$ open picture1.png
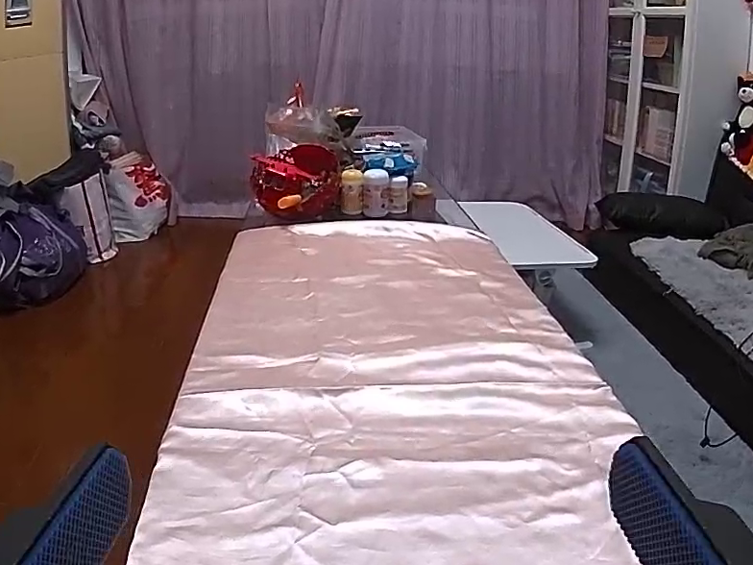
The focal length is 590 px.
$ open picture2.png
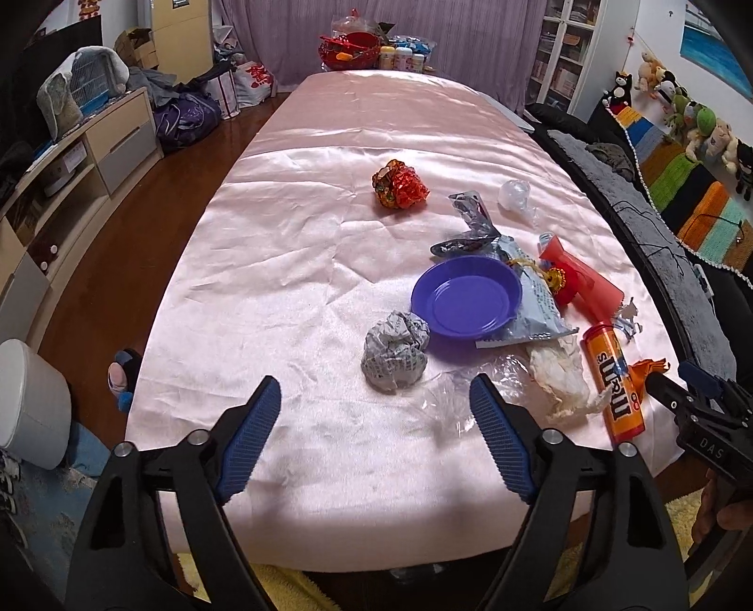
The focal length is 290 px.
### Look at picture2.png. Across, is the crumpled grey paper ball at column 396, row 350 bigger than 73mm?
no

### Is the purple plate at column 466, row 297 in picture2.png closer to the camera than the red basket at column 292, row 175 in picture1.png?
yes

